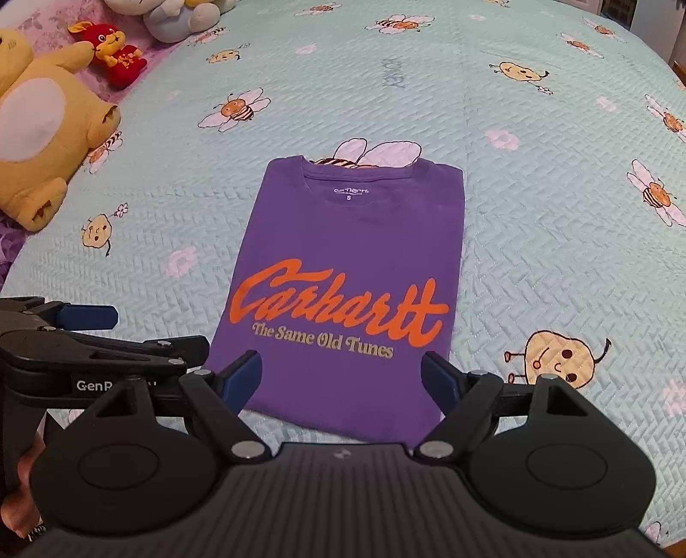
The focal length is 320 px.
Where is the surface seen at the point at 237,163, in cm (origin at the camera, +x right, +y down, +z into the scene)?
(-17.2, -18.5, 46.4)

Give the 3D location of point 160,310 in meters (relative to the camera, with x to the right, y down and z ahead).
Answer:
(-0.247, 0.040, 0.374)

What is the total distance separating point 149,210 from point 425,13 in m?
0.861

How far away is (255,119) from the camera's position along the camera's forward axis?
0.508 meters

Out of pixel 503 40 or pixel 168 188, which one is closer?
pixel 168 188

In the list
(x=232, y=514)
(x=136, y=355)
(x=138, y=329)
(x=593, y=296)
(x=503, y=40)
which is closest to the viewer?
(x=232, y=514)

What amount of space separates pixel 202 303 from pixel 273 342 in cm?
11.8

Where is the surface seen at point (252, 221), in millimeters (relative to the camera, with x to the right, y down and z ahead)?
(-121, -77, 401)

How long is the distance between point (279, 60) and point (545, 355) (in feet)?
2.472

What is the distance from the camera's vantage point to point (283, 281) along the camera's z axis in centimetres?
35.7

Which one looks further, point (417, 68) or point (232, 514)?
point (417, 68)

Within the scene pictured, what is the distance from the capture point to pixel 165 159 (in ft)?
1.658

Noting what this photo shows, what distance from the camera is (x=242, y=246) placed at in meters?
0.391

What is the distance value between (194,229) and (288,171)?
159 mm

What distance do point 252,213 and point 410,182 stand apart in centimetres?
20.8

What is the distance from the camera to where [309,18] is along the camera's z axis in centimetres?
70.4

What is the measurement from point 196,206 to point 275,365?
0.279 m

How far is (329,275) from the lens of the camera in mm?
349

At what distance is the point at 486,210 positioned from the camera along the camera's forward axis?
36.6cm

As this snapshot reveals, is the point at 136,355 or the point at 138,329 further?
the point at 138,329

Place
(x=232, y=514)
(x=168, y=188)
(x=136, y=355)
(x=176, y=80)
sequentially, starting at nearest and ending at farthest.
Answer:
(x=232, y=514), (x=136, y=355), (x=168, y=188), (x=176, y=80)

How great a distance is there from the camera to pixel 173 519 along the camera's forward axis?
0.117ft

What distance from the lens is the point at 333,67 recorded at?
54.9 centimetres
